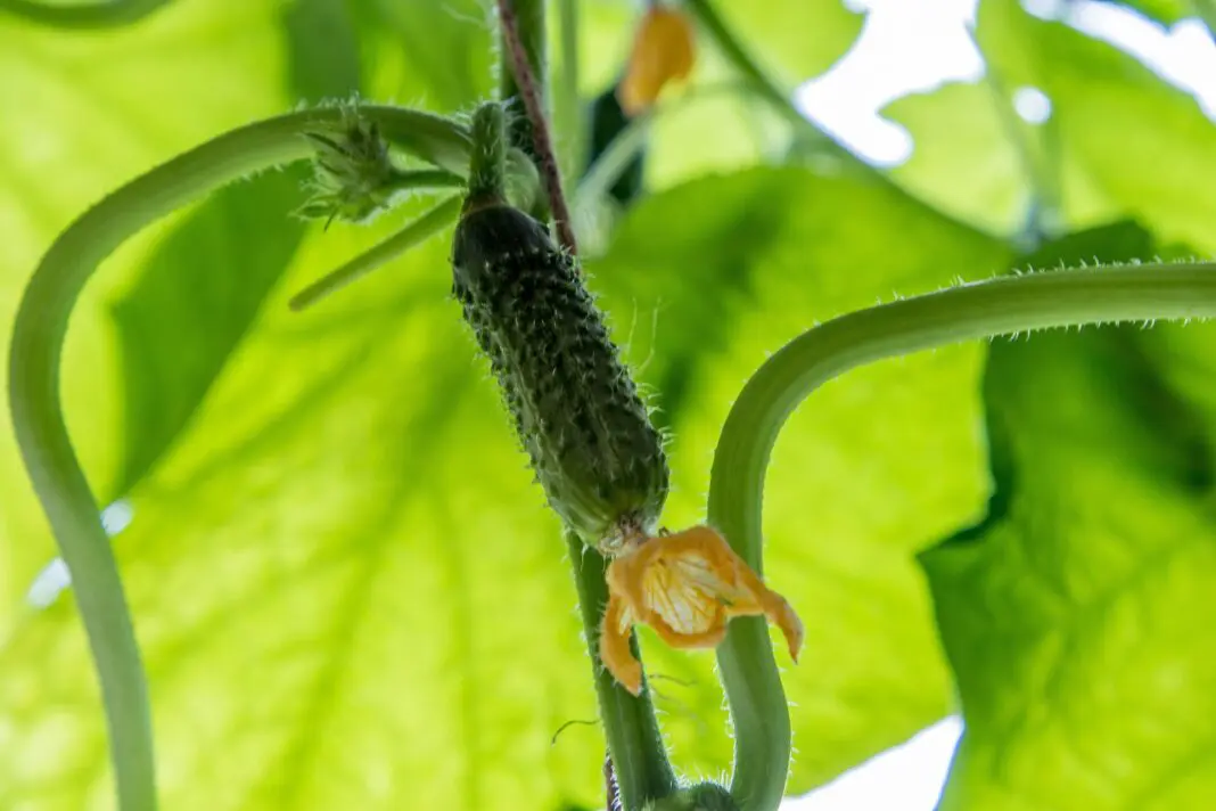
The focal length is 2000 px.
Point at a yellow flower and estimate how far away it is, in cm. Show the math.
Location: (684, 597)
Edge pixels: (605, 612), (780, 595)
Apparent size = √((780 − 605)² + (612 − 595)²) = 176 px
Real size ≈ 2.5 cm
Depth = focal length × real size / apparent size = 2000 × 2.5 / 176 = 28.4 cm
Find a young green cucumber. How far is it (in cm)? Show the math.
Location: (559, 375)
Edge pixels: (471, 197), (635, 533)
Apparent size = √((635 − 471)² + (533 − 197)²) = 374 px
Real size ≈ 5.7 cm
Depth = focal length × real size / apparent size = 2000 × 5.7 / 374 = 30.5 cm
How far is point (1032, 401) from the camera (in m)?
0.442
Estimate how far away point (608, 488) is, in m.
0.295
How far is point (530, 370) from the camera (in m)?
0.309
